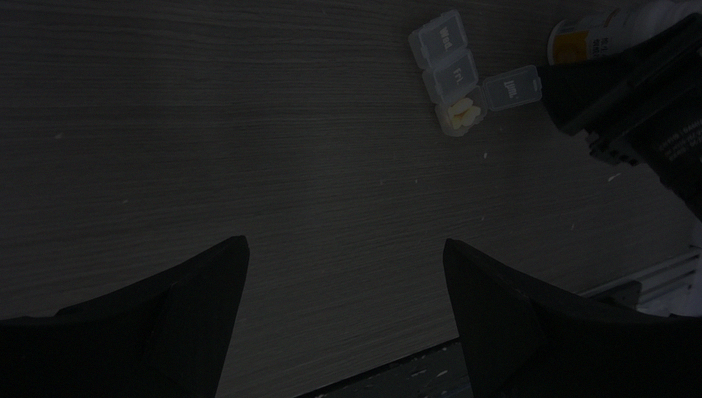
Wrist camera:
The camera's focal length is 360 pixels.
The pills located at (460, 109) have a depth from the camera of 0.29 meters.
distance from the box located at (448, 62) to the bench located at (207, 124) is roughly 0.17 meters
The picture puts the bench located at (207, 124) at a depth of 0.22 meters.
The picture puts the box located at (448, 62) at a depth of 0.26 meters.
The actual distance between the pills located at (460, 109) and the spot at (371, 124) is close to 0.08 meters.
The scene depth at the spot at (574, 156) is 0.40 meters.
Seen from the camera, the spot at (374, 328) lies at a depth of 0.32 meters.
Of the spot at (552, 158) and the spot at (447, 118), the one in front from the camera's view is the spot at (447, 118).
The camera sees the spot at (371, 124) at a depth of 0.27 meters.
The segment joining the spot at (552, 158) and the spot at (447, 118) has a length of 0.18 meters.
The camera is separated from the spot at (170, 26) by 0.20 meters.
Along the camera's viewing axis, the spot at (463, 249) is 0.13 meters out.
